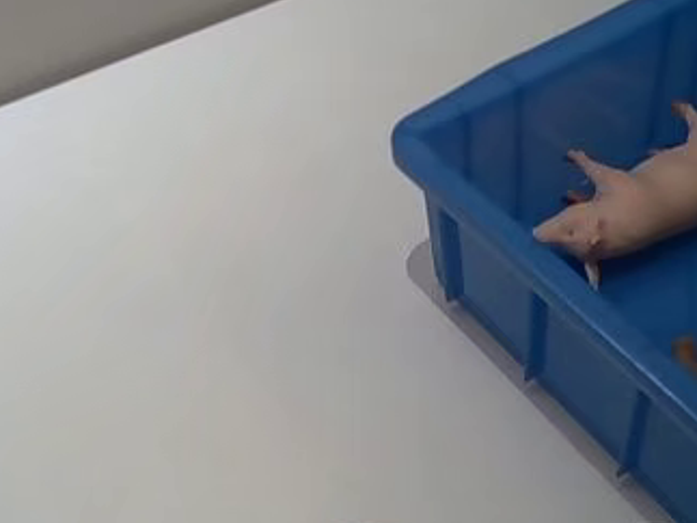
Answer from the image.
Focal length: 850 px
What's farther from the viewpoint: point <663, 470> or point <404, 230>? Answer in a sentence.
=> Out of point <663, 470> and point <404, 230>, the one further from the camera is point <404, 230>.
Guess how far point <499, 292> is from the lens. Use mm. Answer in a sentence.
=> The distance from the camera to point <499, 292> is 284 mm.
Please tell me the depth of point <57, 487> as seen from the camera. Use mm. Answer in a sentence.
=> Point <57, 487> has a depth from the camera of 297 mm.
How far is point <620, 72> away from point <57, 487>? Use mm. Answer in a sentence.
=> The distance of point <620, 72> from point <57, 487> is about 252 mm.
